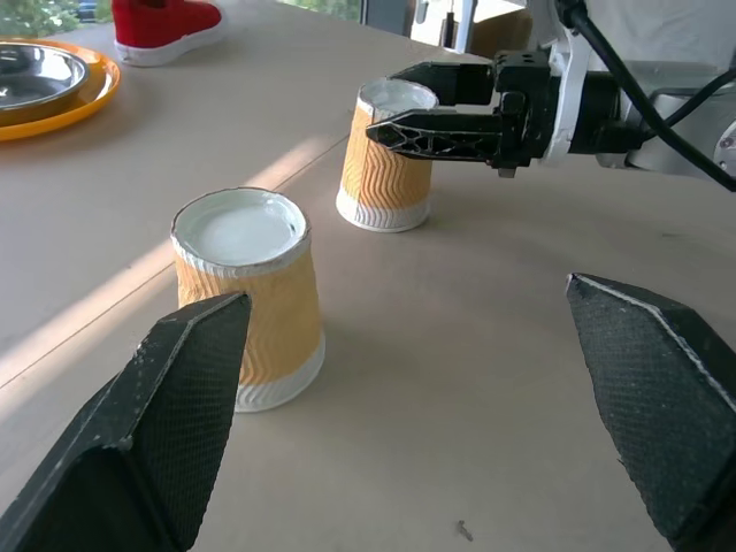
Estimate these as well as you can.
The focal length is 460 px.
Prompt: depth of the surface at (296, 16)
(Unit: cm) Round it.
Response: Roughly 65 cm.

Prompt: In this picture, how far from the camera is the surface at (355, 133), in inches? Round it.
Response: Close to 11 in.

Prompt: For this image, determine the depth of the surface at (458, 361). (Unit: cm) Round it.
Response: The depth is 25 cm.

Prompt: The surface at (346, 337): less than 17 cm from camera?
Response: No.

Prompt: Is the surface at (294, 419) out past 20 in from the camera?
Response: No.

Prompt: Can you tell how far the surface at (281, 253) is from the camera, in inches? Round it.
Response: The surface at (281, 253) sits about 7 in away.

